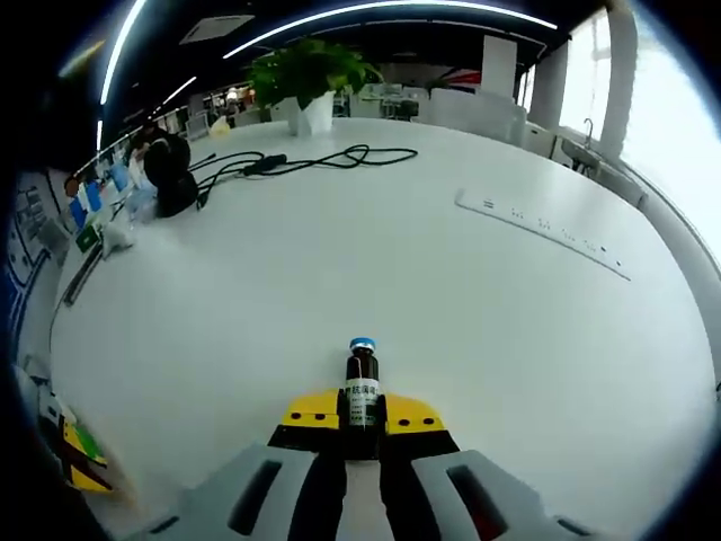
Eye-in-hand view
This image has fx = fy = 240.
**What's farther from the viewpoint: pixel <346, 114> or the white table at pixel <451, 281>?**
pixel <346, 114>

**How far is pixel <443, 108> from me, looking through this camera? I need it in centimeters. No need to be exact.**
90 centimeters

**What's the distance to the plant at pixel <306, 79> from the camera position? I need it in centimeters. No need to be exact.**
43 centimeters

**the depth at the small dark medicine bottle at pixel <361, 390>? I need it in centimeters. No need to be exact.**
10 centimeters

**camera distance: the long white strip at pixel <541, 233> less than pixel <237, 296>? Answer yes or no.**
no

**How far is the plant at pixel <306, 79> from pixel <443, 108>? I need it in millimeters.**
770 millimeters

